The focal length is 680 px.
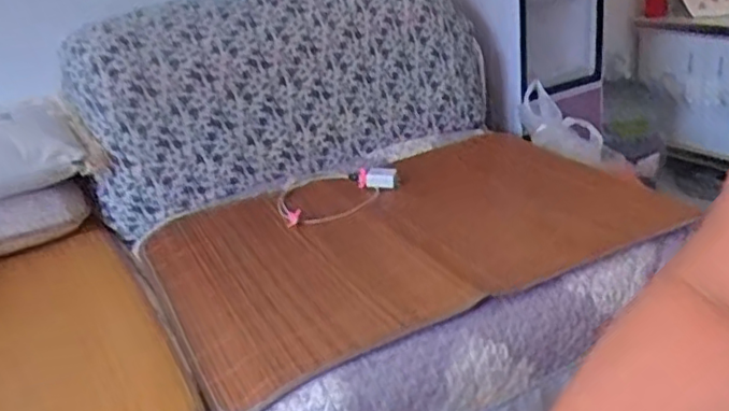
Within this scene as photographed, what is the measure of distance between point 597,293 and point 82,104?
1.004 m

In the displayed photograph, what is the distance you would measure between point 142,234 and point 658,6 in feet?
5.954

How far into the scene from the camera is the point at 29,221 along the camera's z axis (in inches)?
50.71

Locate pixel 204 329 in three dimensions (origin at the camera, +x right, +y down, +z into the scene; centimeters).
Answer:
(-24.1, 18.7, 102.2)

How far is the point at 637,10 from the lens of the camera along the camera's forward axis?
7.262 feet

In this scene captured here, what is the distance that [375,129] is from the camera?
155.1 centimetres

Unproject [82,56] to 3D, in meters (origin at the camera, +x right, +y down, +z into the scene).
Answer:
(-0.565, -0.298, 1.357)

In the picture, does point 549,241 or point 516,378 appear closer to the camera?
point 516,378

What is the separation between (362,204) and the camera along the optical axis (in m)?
1.322

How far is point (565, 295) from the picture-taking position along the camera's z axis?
1029mm

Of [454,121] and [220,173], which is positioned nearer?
[220,173]

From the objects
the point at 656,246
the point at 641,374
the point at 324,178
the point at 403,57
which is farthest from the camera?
the point at 403,57

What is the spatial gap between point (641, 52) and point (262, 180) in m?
1.465

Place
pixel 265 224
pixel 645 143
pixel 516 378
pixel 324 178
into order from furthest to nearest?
pixel 645 143 → pixel 324 178 → pixel 265 224 → pixel 516 378

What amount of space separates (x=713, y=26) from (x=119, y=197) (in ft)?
6.275

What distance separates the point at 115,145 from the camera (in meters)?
1.307

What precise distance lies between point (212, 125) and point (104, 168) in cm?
22.8

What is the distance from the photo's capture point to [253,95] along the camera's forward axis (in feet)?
4.688

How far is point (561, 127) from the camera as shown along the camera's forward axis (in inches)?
63.09

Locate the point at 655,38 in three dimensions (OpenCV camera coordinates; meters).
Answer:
(0.956, -0.550, 2.229)

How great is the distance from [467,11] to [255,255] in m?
0.916

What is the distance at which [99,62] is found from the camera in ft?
4.363

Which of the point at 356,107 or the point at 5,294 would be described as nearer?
the point at 5,294
